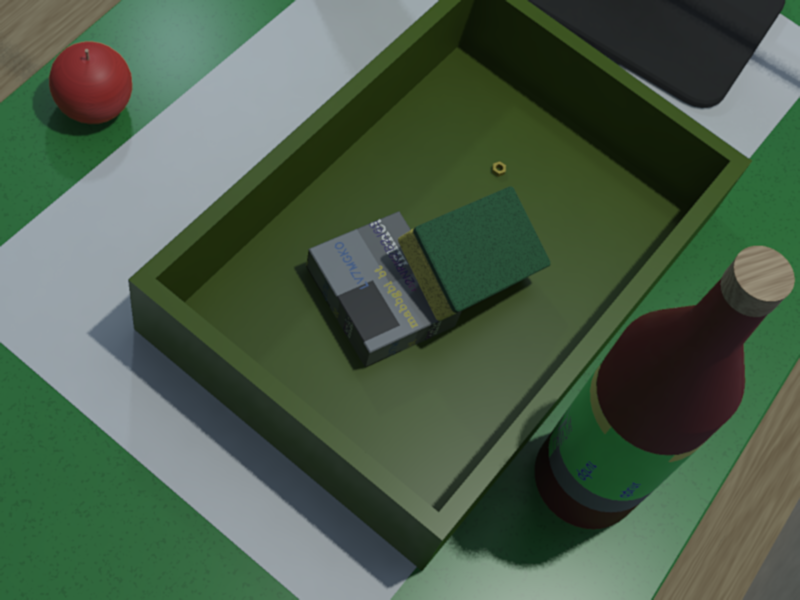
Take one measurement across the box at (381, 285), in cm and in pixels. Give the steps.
Actual size ≈ 9.4 cm
Edge pixels: (350, 232), (415, 344)
Size in pixels = √((415 − 350)² + (344 − 232)²) = 129 px
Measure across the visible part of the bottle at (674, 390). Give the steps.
Actual size ≈ 7.3 cm
Edge pixels: (620, 336), (715, 431)
Size in pixels = √((715 − 620)² + (431 − 336)²) = 134 px
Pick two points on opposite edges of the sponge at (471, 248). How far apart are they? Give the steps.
Actual size ≈ 6.5 cm
Edge pixels: (453, 210), (494, 293)
Size in pixels = √((494 − 453)² + (293 − 210)²) = 93 px
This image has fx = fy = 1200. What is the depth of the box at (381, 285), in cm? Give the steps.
Depth = focal length × actual size / size in pixels = 1200 × 9.4 / 129 = 87.4 cm
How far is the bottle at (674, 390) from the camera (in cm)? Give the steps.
Depth = focal length × actual size / size in pixels = 1200 × 7.3 / 134 = 65.4 cm
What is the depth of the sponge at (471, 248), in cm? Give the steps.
Depth = focal length × actual size / size in pixels = 1200 × 6.5 / 93 = 83.9 cm
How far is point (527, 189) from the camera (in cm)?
93.8
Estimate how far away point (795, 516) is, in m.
1.679
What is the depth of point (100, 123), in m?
0.913
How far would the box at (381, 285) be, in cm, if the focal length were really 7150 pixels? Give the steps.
Depth = focal length × actual size / size in pixels = 7150 × 9.4 / 129 = 521.0 cm
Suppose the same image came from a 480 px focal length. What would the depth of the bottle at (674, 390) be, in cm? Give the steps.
Depth = focal length × actual size / size in pixels = 480 × 7.3 / 134 = 26.1 cm
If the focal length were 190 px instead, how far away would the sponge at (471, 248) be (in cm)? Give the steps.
Depth = focal length × actual size / size in pixels = 190 × 6.5 / 93 = 13.3 cm
